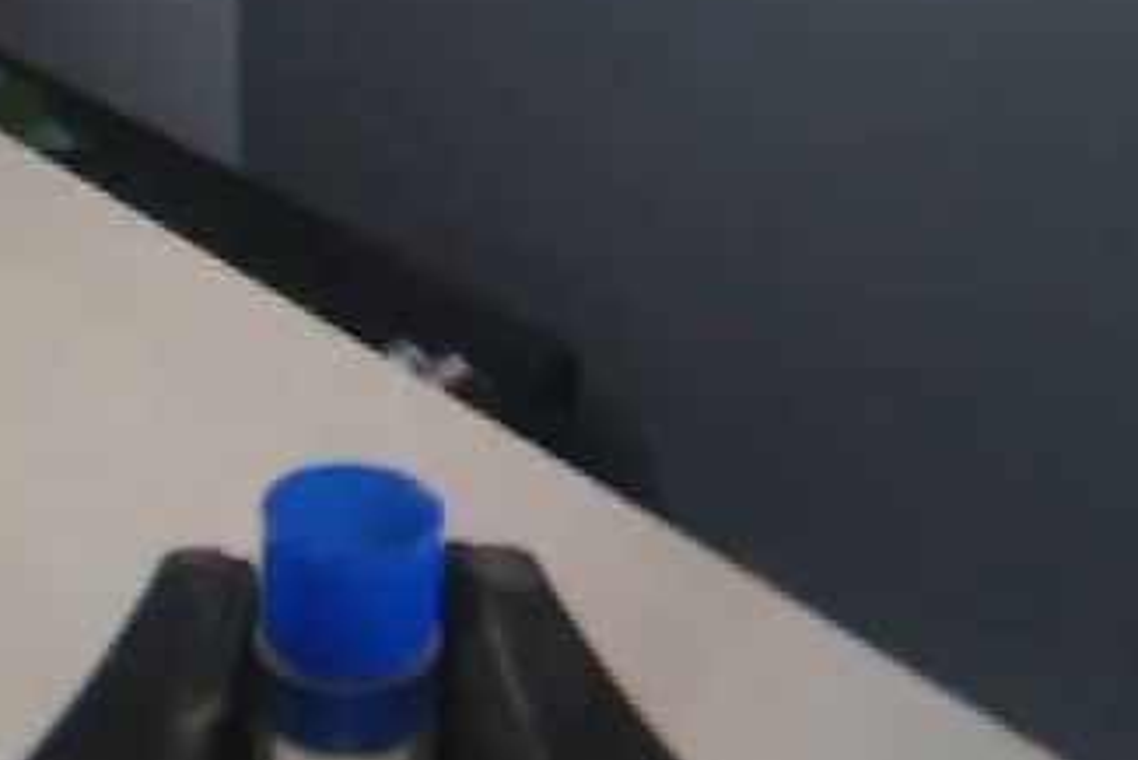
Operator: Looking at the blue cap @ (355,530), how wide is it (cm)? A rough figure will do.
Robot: 1 centimeter
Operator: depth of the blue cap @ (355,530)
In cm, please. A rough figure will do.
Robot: 11 centimeters
